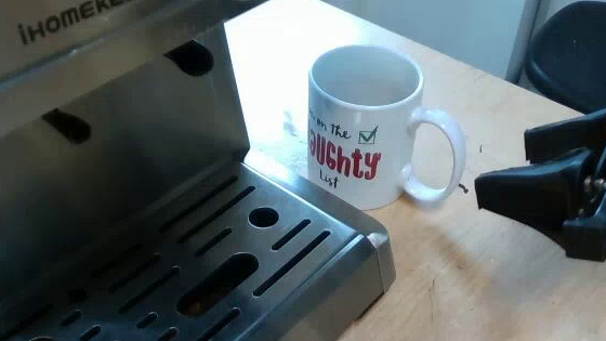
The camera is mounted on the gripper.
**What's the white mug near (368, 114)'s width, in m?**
I'd put it at 0.105 m.

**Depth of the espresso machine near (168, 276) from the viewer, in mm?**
It's roughly 371 mm from the lens.

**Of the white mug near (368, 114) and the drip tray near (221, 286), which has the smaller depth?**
The drip tray is closest.

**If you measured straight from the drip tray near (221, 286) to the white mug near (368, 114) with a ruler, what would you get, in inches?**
6.0 in or so.

